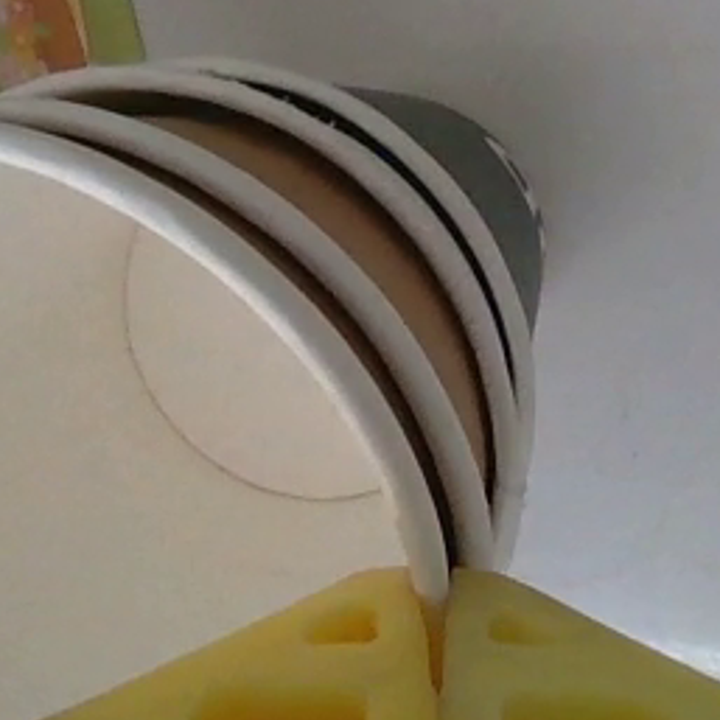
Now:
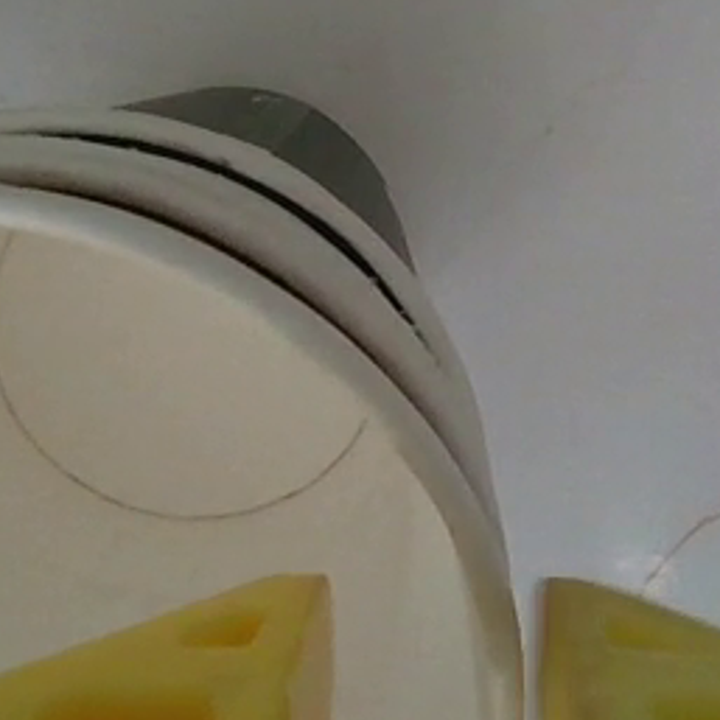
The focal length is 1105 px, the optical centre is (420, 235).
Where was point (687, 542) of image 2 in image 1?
out of view
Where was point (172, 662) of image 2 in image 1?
on the gripper
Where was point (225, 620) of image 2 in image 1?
on the gripper
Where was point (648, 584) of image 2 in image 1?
out of view
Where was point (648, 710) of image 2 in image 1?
on the gripper
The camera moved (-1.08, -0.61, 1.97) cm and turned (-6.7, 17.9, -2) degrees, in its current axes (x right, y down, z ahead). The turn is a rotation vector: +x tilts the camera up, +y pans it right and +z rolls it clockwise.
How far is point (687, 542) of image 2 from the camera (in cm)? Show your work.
Match in image 1: out of view, so can't triangulate
Depth ~ 24.5 cm
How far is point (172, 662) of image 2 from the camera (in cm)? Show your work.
Match in image 1: it moves with the camera, so can't triangulate
Depth ~ 7.5 cm
